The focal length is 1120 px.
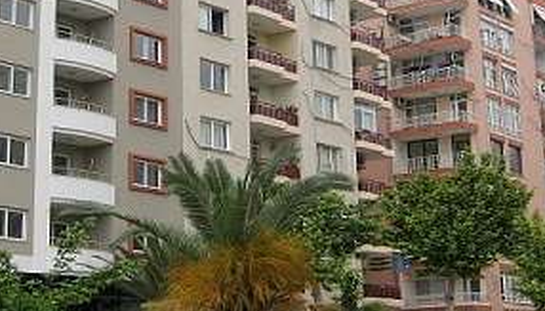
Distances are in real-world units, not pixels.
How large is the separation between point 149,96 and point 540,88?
1439 inches

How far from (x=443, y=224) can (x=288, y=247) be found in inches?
1042

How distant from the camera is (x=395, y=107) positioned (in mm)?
69688

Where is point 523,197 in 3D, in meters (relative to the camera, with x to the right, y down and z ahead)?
(10.56, 1.77, 46.88)

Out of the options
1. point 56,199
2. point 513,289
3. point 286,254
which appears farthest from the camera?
point 513,289

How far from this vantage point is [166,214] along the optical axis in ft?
154

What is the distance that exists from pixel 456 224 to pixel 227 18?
14.9 m

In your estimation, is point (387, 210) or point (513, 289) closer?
point (387, 210)

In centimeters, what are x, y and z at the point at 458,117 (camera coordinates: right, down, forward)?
(1115, -228, 6670)

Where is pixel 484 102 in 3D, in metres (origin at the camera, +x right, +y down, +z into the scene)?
(12.94, -3.24, 67.59)

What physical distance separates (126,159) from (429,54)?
1146 inches

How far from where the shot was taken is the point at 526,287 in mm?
44401

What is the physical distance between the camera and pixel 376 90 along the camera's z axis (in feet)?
202

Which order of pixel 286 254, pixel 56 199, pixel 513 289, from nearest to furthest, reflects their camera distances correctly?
pixel 286 254 < pixel 56 199 < pixel 513 289

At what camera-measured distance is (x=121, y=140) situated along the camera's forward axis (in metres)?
45.7

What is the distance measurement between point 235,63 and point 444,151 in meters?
19.4

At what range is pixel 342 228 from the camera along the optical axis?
1582 inches

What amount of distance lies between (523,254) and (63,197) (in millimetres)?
18503

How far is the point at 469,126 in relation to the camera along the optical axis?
6558cm

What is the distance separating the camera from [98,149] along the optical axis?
45.8 metres

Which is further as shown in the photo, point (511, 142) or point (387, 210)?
point (511, 142)

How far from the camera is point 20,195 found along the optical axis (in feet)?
137

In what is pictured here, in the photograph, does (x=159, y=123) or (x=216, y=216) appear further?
(x=159, y=123)
